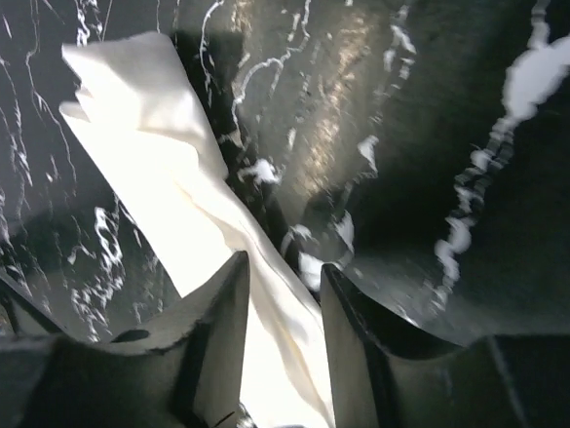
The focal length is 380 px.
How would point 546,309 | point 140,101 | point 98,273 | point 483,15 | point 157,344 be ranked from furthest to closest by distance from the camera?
1. point 98,273
2. point 140,101
3. point 546,309
4. point 483,15
5. point 157,344

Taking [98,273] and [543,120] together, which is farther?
[98,273]

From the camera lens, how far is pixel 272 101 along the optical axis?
143mm

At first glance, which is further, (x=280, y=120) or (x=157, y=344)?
(x=280, y=120)

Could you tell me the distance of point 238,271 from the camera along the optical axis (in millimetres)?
128

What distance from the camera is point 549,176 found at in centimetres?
10.4

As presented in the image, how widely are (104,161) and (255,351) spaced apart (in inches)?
4.91

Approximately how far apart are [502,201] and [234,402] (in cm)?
10.3

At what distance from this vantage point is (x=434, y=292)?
0.139m

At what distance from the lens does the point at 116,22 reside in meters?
0.169

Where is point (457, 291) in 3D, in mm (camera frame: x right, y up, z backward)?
(61, -27, -133)

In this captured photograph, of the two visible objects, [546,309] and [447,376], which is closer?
[447,376]

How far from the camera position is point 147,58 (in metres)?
0.140

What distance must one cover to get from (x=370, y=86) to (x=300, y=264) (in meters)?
0.082

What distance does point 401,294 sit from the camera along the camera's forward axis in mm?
147

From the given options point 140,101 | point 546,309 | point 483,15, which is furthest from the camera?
point 140,101

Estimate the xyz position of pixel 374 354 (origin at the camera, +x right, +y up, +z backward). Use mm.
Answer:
(14, -23, -61)

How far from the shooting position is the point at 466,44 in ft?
0.335

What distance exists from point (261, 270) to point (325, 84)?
8.4 centimetres

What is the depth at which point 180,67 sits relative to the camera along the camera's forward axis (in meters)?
0.149

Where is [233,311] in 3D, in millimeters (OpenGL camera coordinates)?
(-16, -30, -118)

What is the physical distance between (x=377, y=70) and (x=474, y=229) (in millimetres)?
59

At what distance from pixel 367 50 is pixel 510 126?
4.6cm
